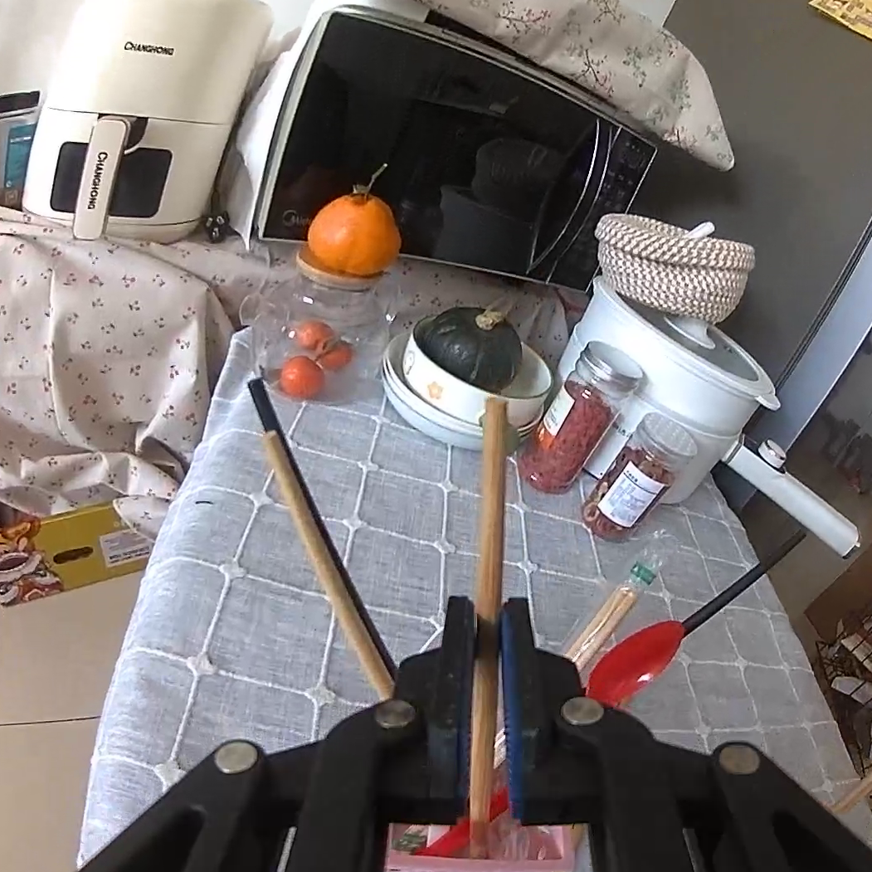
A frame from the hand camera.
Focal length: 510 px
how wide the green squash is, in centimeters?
My estimate is 10.5 cm.
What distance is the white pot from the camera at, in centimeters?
Approximately 43.4 cm.
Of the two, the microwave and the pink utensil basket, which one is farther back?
The microwave is further.
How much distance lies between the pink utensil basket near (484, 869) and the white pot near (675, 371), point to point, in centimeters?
I'd say 41.4 cm.
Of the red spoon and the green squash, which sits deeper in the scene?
The green squash is the farther one.
